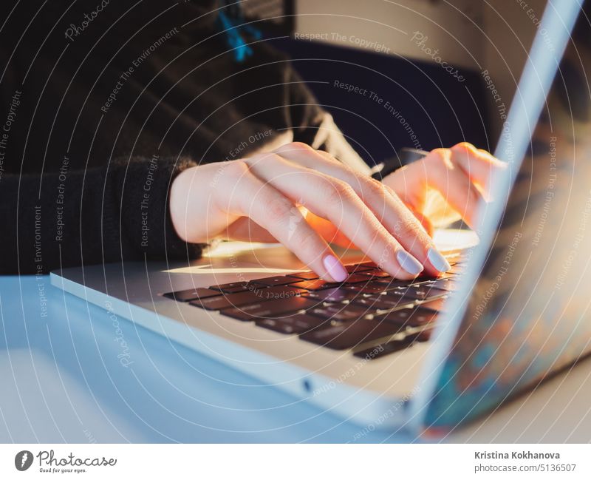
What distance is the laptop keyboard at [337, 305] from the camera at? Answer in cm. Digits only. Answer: 38.0
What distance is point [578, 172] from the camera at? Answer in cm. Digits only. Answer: 35.0
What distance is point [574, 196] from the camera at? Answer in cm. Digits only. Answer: 35.1
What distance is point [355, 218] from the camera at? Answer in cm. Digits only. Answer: 49.8
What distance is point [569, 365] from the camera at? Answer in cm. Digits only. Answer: 33.8
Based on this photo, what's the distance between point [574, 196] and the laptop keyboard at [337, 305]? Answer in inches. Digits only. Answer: 5.2
